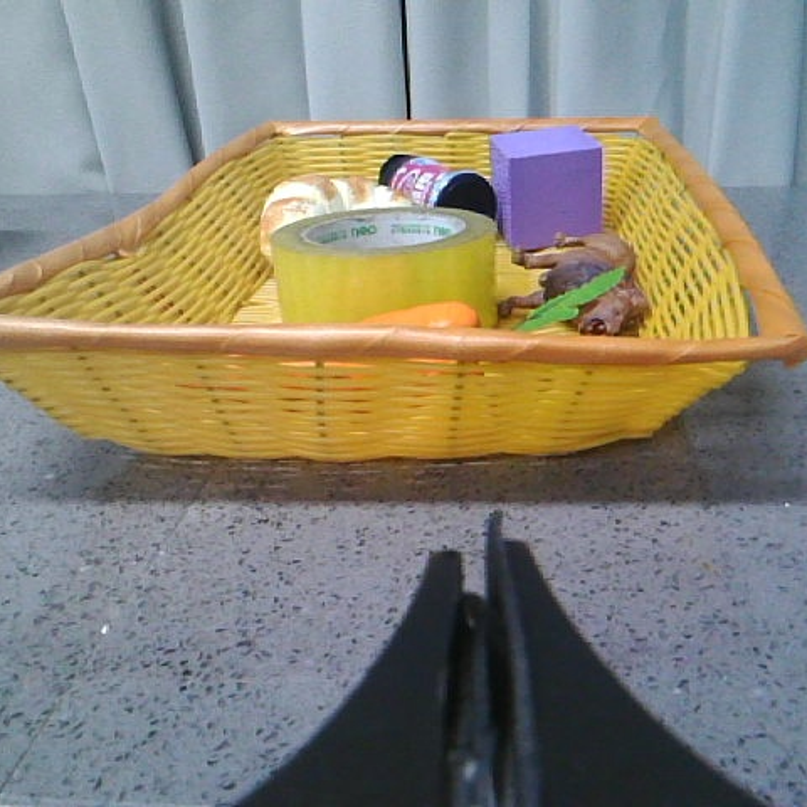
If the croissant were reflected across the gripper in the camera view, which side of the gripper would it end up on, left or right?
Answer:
right
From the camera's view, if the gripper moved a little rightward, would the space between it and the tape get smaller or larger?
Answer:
larger
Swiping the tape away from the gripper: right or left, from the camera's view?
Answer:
left
